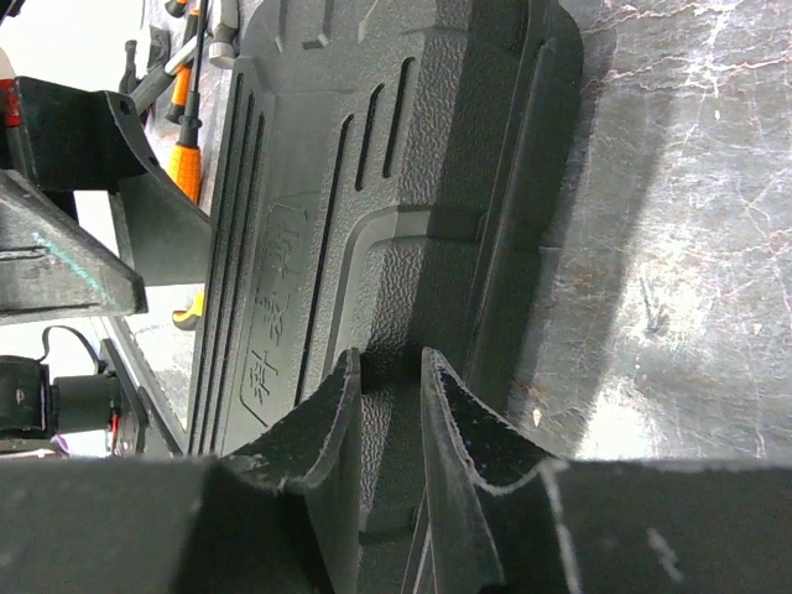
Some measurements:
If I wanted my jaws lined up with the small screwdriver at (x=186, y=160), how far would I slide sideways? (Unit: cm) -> 16.7 cm to the left or so.
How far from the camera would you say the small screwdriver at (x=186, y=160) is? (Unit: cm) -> That's 41.5 cm.
